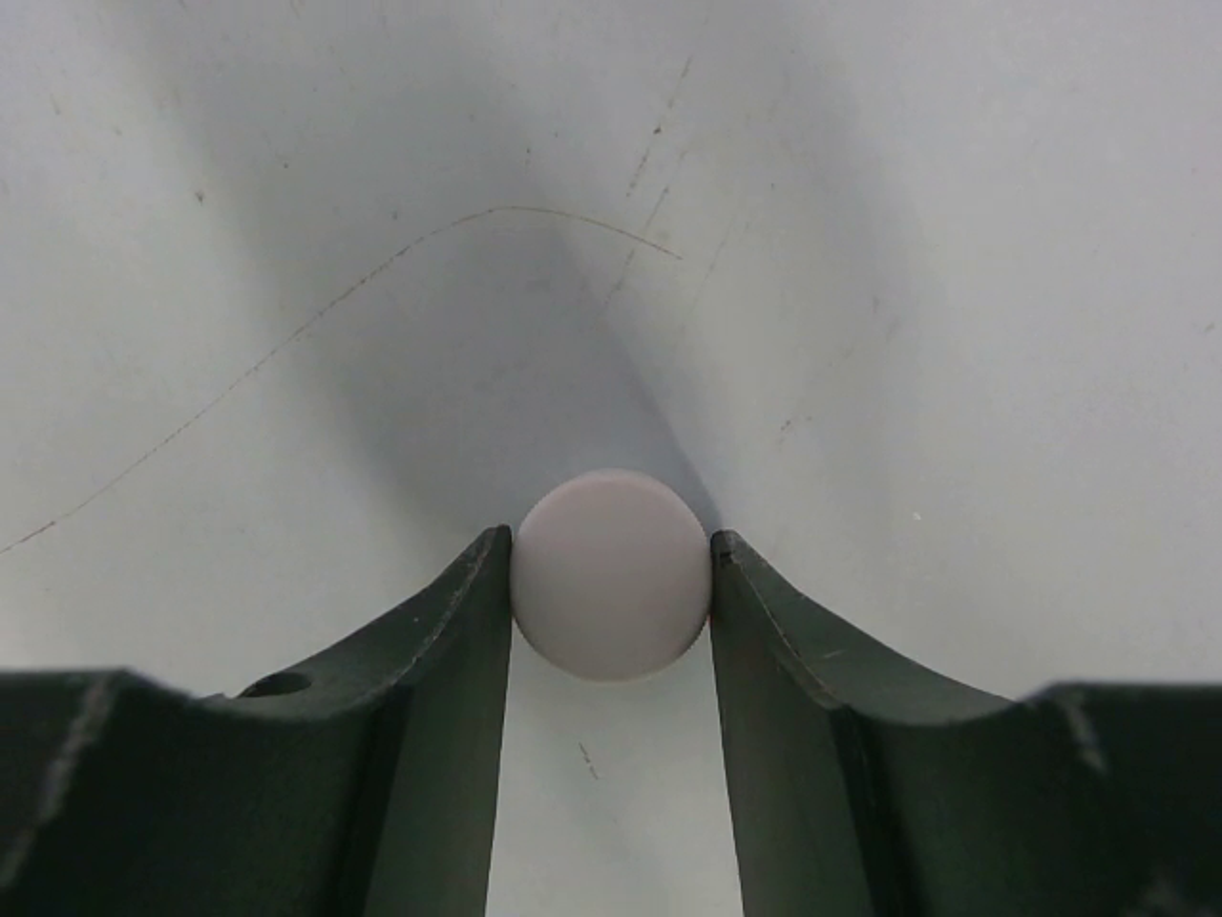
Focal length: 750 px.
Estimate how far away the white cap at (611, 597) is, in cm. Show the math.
Real span: about 3.9 cm
Opposite edges: (611, 469), (611, 681)
Apparent span = 681 - 469 = 212 px
Distance from the camera = focal length * real span / apparent span = 750 * 3.9 / 212 = 13.8 cm
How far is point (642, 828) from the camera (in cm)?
16.2
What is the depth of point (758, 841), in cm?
9.8
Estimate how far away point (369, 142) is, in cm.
13.7
